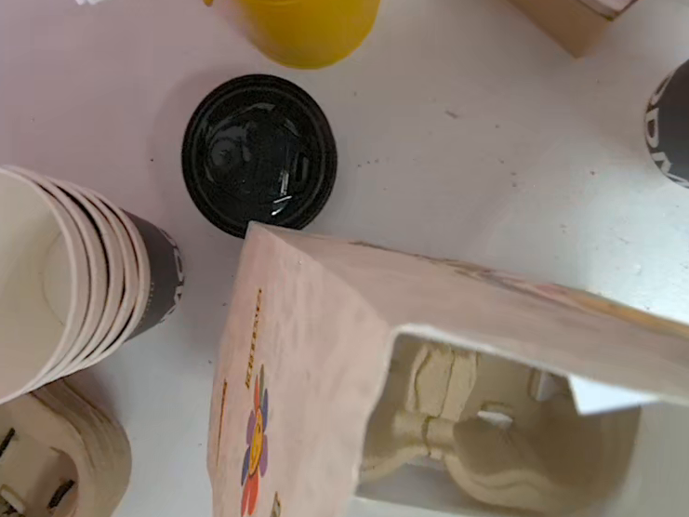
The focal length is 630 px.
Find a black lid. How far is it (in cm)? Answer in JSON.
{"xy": [257, 151], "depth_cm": 37.8}
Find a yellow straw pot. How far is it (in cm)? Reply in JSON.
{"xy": [306, 23], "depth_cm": 33.9}
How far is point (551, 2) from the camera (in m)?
0.35
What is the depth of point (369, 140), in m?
0.40
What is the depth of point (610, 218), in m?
0.37
